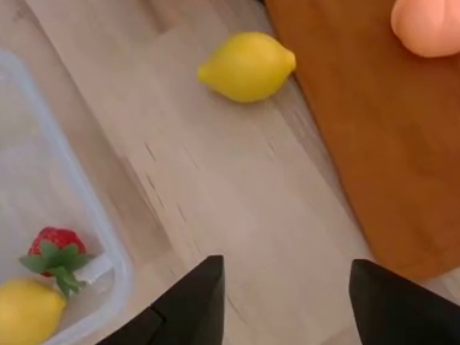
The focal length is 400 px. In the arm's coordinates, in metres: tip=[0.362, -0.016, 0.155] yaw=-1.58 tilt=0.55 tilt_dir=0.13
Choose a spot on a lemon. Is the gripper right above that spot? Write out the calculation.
Lemon: at (251, 64)
Going straight down, the gripper lands at: (280, 278)
Offset right in the picture: about -0.017 m
Offset up in the picture: about 0.131 m
Picture right, in the arm's axes = (cos(yaw), sin(yaw)) = (cos(-1.58), sin(-1.58)) = (-0.009, -1.000)
Picture up, in the arm's axes = (-sin(yaw), cos(yaw)) = (1.000, -0.009)
Move = offset right * picture right + offset up * picture up = -0.017 * (-0.009, -1.000) + 0.131 * (1.000, -0.009) = (0.131, 0.016) m
Goal = tip + move = (0.362, -0.016) + (0.131, 0.016) = (0.493, 0.000) m
Length of the move = sqrt(0.131^2 + 0.016^2) = 0.132 m
Lined up (within 0.02 m)? 0.132 >= 0.02, so no
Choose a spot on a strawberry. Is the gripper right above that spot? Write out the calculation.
Strawberry: at (57, 254)
Going straight down, the gripper lands at: (280, 278)
Offset right in the picture: about -0.133 m
Offset up in the picture: about 0.013 m
Picture right, in the arm's axes = (cos(yaw), sin(yaw)) = (cos(-1.58), sin(-1.58)) = (-0.009, -1.000)
Picture up, in the arm's axes = (-sin(yaw), cos(yaw)) = (1.000, -0.009)
Move = offset right * picture right + offset up * picture up = -0.133 * (-0.009, -1.000) + 0.013 * (1.000, -0.009) = (0.014, 0.133) m
Goal = tip + move = (0.362, -0.016) + (0.014, 0.133) = (0.376, 0.117) m
Length of the move = sqrt(0.014^2 + 0.133^2) = 0.134 m
Lined up (within 0.02 m)? 0.134 >= 0.02, so no
